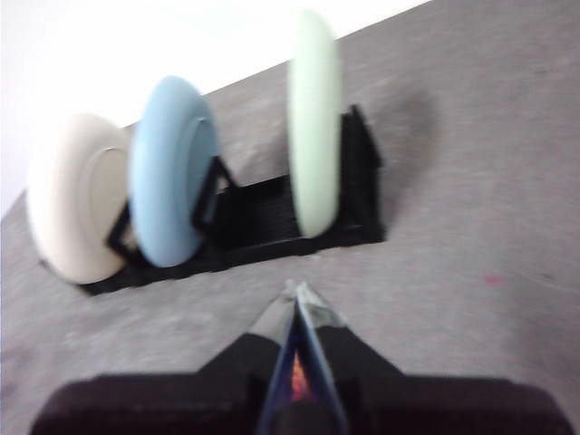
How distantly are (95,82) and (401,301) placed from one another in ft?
2.56

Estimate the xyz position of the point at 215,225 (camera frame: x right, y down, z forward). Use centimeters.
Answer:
(-9.2, 1.0, 45.9)

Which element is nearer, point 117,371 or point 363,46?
point 117,371

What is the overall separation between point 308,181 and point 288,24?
1.721 ft

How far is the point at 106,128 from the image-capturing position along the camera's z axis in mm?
465

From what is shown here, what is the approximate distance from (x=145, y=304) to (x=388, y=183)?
1.015 ft

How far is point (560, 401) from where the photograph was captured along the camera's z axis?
0.24 metres

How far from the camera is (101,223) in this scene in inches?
17.82

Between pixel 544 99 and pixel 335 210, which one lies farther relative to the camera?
pixel 544 99

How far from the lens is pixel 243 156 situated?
1.983 feet

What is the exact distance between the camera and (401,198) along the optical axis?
406mm

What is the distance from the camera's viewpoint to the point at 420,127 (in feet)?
1.52

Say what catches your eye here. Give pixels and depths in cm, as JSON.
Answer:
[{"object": "green plate", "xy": [312, 122], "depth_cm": 27.7}]

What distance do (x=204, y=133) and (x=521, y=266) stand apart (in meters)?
0.32

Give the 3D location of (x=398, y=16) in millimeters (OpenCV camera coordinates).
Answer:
(164, -325, 669)

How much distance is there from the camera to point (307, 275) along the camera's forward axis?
0.40 m

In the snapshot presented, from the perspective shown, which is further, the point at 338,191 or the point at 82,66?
the point at 82,66

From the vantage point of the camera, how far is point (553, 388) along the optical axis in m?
0.25
